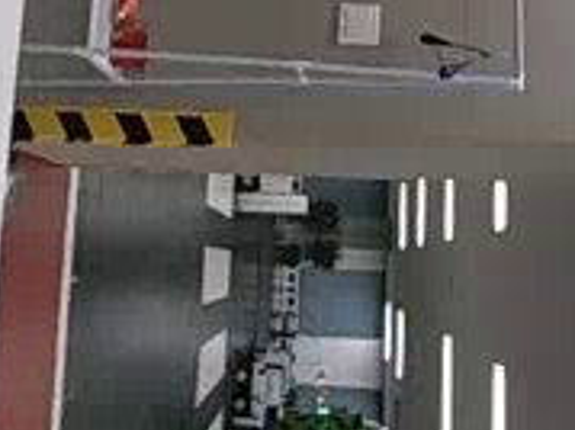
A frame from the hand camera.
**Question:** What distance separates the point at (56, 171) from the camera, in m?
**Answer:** 2.849 metres

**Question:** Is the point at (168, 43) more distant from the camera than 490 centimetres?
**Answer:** no

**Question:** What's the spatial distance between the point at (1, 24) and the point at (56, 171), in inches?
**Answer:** 96.0 inches

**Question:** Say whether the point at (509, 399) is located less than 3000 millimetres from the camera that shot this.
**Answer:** no

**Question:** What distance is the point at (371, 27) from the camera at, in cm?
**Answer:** 204.4 centimetres

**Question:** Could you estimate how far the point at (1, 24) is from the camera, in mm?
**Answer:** 527 millimetres

